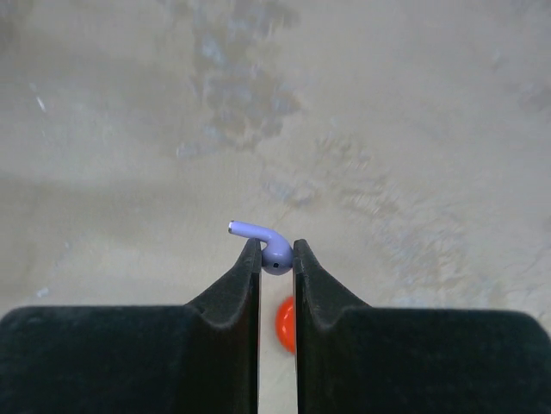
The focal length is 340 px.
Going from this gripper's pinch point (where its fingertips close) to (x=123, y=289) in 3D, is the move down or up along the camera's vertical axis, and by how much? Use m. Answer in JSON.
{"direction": "down", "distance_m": 0.043}

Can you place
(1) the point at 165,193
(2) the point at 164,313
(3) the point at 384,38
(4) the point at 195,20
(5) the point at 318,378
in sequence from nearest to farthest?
(2) the point at 164,313, (5) the point at 318,378, (1) the point at 165,193, (4) the point at 195,20, (3) the point at 384,38

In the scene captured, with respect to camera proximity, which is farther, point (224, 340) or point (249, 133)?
point (249, 133)

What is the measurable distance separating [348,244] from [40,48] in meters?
0.291

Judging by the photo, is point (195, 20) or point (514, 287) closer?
point (195, 20)

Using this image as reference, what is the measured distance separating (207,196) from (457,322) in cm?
25.3

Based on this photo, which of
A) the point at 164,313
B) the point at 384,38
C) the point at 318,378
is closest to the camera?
the point at 164,313

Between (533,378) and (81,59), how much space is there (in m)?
0.324

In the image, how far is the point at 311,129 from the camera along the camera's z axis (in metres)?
0.301

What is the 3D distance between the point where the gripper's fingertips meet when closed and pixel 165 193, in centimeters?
15.1

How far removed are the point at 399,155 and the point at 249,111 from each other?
0.145 m

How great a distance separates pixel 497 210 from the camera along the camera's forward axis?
33.7 centimetres

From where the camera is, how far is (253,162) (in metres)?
0.286

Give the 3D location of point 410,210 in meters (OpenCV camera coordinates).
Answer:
(0.120, -0.001, 0.315)

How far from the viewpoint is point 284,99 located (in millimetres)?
298

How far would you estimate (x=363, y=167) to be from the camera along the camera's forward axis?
30.8 centimetres

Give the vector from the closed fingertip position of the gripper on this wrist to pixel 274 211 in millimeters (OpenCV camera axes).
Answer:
(-5, -16, 136)

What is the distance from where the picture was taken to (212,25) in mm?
290

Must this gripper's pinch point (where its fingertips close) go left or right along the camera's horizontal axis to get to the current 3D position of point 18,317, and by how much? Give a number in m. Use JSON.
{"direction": "left", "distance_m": 0.026}

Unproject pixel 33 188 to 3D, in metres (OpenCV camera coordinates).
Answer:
(-0.183, -0.017, 0.246)

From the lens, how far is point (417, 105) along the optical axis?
1.078 ft

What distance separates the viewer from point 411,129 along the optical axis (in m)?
0.324

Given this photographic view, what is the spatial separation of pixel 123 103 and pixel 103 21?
2.79 inches

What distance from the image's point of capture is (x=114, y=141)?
0.263 metres

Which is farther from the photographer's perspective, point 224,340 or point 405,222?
point 405,222

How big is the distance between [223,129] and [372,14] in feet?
0.628

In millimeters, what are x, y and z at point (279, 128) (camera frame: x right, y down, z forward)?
(-2, -72, 294)
